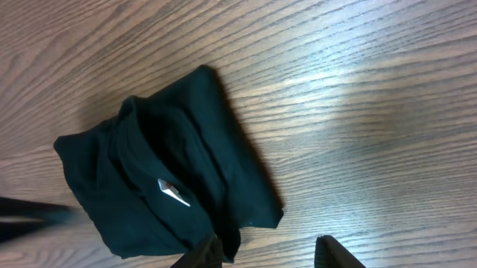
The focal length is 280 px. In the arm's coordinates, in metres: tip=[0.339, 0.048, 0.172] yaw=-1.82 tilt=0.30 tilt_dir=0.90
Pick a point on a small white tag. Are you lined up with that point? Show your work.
Small white tag: pixel (169, 189)
Spot straight below the gripper: (320, 129)
Offset right in the image ~ -0.133 m
Offset up in the image ~ -0.053 m
Image right, in the arm's axes = (cos(yaw), sin(yaw)) = (cos(-1.82), sin(-1.82)) = (-0.247, -0.969)
Image up, in the arm's axes = (-sin(yaw), cos(yaw)) = (0.969, -0.247)
Move = offset right * image right + offset up * image up = -0.133 * (-0.247, -0.969) + (-0.053) * (0.969, -0.247) = (-0.019, 0.142) m
New position = tip + move = (0.339, 0.048) + (-0.019, 0.142) = (0.320, 0.190) m
Length of the move = sqrt((-0.019)**2 + 0.142**2) = 0.143 m
Lined up (within 0.02 m)? 0.143 >= 0.02, so no
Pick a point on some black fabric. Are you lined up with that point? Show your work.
Black fabric: pixel (172, 140)
Spot straight below the gripper: (320, 129)
Offset right in the image ~ -0.139 m
Offset up in the image ~ -0.013 m
Image right, in the arm's axes = (cos(yaw), sin(yaw)) = (cos(-1.82), sin(-1.82)) = (-0.247, -0.969)
Image up, in the arm's axes = (-sin(yaw), cos(yaw)) = (0.969, -0.247)
Move = offset right * image right + offset up * image up = -0.139 * (-0.247, -0.969) + (-0.013) * (0.969, -0.247) = (0.022, 0.138) m
New position = tip + move = (0.339, 0.048) + (0.022, 0.138) = (0.361, 0.186) m
Length of the move = sqrt(0.022**2 + 0.138**2) = 0.140 m
Lined up (within 0.02 m)? 0.140 >= 0.02, so no
